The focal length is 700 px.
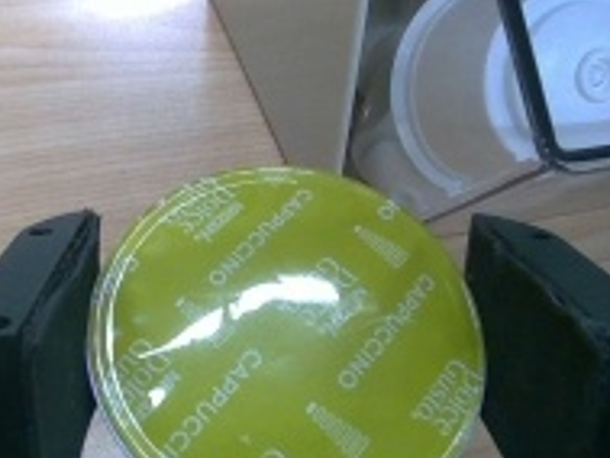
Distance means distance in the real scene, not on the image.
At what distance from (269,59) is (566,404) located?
0.155 m

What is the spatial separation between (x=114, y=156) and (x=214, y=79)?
0.048 metres

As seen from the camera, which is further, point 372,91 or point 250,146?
point 250,146

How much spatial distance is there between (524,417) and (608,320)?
0.065ft

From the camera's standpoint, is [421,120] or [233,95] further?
[233,95]

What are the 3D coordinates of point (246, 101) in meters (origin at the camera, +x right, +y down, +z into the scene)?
(-0.019, -0.041, 0.229)

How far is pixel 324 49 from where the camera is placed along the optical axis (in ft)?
0.581

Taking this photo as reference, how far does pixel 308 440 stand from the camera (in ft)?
0.259

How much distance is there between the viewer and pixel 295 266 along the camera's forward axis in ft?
0.285

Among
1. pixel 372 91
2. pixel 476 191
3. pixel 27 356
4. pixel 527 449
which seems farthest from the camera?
pixel 372 91

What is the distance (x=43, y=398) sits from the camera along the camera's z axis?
2.88 inches

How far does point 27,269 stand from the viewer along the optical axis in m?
0.082

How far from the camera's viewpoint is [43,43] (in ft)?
0.757

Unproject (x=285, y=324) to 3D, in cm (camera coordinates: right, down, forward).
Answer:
(-0.2, 1.1, 8.3)

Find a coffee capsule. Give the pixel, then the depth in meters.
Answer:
(288, 353), 0.082 meters

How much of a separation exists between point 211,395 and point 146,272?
0.017 meters

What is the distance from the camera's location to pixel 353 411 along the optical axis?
0.266ft

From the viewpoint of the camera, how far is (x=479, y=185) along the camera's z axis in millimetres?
147
